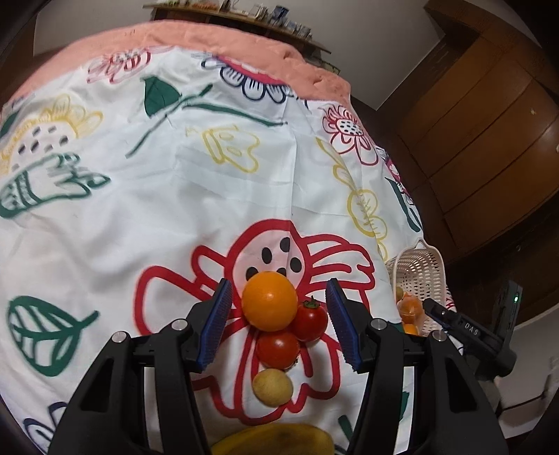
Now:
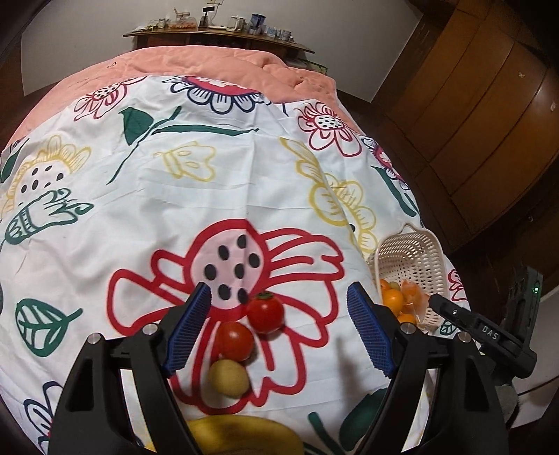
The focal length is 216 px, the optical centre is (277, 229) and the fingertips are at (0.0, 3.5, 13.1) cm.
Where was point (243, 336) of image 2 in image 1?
[287, 344]
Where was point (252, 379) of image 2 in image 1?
[290, 386]
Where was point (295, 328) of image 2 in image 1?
[332, 335]
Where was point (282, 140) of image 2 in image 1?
[318, 140]
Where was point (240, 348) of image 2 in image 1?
[285, 357]
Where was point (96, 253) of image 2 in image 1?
[120, 242]
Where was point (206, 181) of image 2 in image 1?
[249, 173]
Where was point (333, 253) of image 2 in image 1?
[366, 263]
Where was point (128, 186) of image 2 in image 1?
[161, 163]
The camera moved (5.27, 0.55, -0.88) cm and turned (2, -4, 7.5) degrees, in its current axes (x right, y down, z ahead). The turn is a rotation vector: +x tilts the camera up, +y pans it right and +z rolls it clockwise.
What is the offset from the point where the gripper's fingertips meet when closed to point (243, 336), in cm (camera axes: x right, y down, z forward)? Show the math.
In image 1: (287, 344)
Lens distortion: too large to triangulate
Depth by eye ≈ 13.3 cm
Right of the camera ≈ -2.4 cm
Down from the camera ≈ 7.2 cm
Offset = (right, down, depth) - fingertips = (-2.4, 7.2, 13.3) - (0.0, 3.5, 13.1) = (-2.4, 3.7, 0.2) cm
If I closed now, would that point be between the fingertips? no
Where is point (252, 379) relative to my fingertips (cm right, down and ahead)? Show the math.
In image 1: (290, 386)
Lens distortion: too large to triangulate
Depth by eye ≈ 13.1 cm
Right of the camera ≈ -1.9 cm
Down from the camera ≈ 11.1 cm
Offset = (right, down, depth) - fingertips = (-1.9, 11.1, 13.1) - (0.0, 3.5, 13.1) = (-1.9, 7.6, 0.0) cm
If I closed now, would that point be between the fingertips? no
